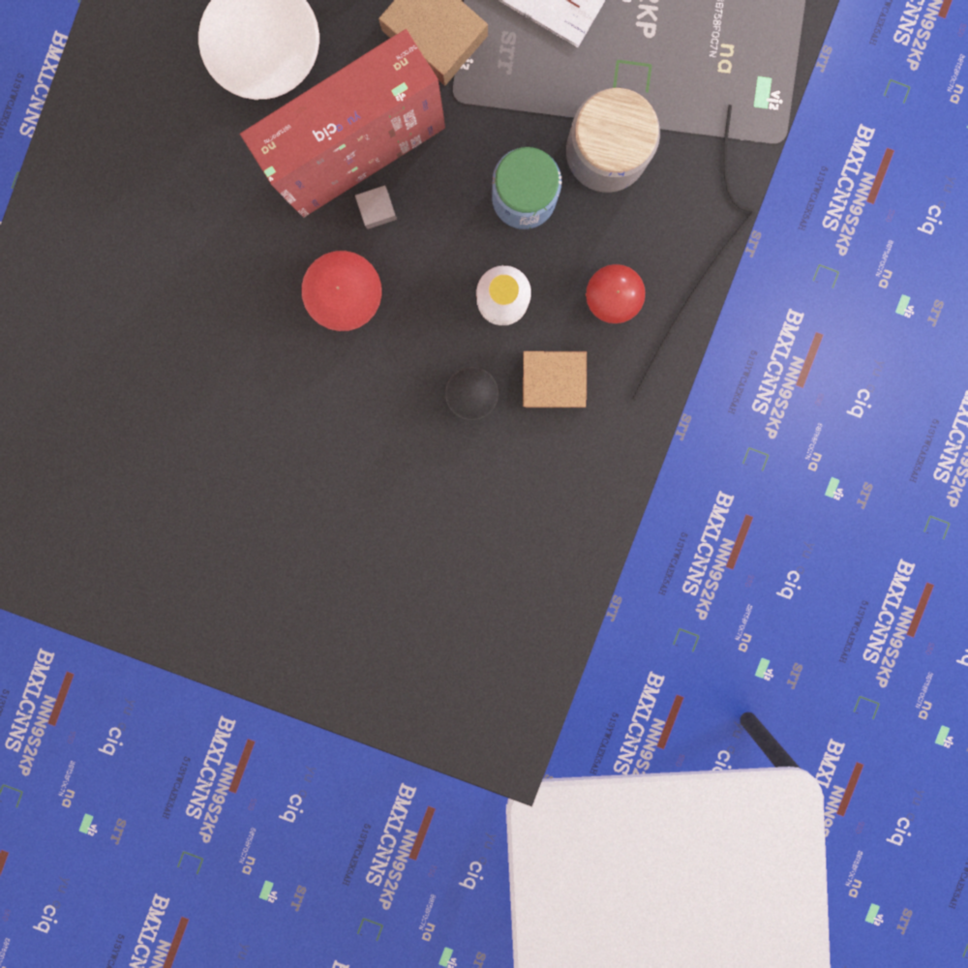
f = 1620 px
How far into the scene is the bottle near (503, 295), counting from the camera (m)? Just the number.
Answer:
1.59
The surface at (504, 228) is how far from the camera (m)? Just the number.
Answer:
1.75
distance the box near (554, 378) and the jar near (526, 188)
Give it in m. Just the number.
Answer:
0.22
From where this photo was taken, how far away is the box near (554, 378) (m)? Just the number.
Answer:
1.73
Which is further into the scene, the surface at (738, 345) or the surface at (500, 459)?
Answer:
surface at (738, 345)
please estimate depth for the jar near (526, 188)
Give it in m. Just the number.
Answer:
1.61
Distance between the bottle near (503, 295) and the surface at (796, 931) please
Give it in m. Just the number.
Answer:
1.12
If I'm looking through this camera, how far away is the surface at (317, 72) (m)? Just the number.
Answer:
1.74
